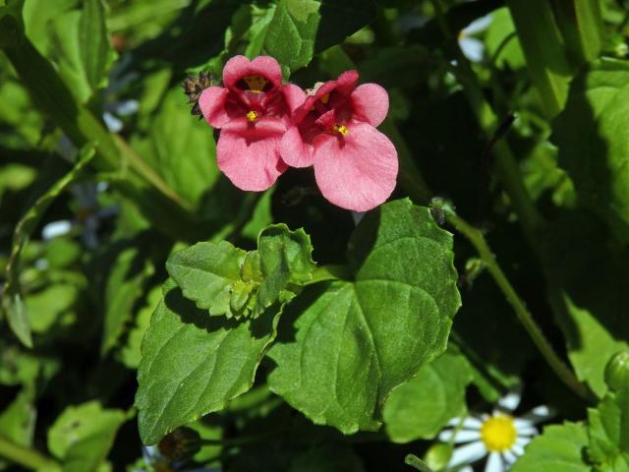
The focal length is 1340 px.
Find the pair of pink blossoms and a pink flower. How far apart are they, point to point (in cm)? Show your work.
Pair of pink blossoms: pixel (301, 133), depth ≈ 19.5 cm
Pink flower: pixel (344, 143), depth ≈ 19.6 cm
Gap in the image plane ≈ 0.6 cm
Depth gap = 19.6 - 19.5 = 0.1 cm
Distance = √(gap in the image plane² + depth gap²) = √(0.6² + 0.1²) = 0.6 cm
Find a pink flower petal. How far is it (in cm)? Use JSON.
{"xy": [356, 167], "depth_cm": 19.4}
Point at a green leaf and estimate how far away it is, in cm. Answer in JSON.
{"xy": [370, 320], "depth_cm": 21.1}
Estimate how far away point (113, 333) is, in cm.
28.0
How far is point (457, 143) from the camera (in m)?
0.281
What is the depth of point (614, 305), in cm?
24.3
